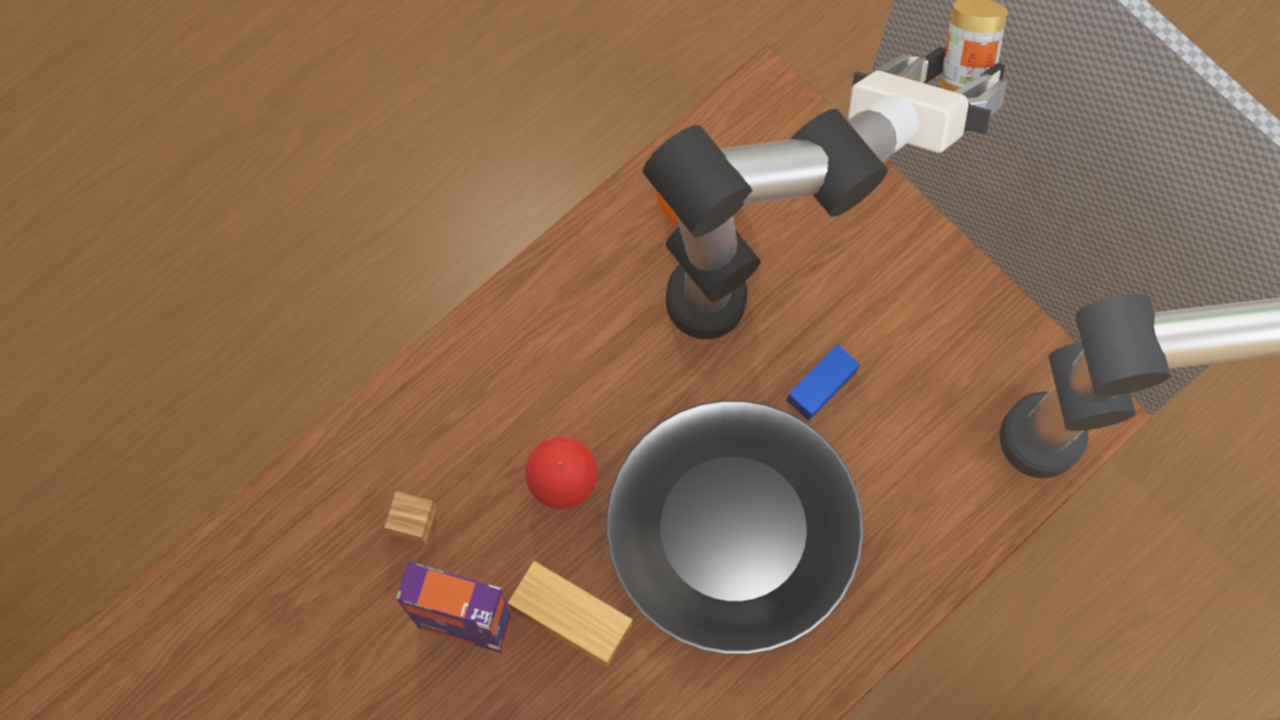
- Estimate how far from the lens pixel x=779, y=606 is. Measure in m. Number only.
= 1.62
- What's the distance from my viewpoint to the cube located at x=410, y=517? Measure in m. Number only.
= 1.61
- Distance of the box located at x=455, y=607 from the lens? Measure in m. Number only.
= 1.45
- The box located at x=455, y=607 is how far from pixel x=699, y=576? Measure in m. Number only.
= 0.28
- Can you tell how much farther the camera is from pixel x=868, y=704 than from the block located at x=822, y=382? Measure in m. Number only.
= 0.75
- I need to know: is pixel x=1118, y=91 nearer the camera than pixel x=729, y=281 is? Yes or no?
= No.
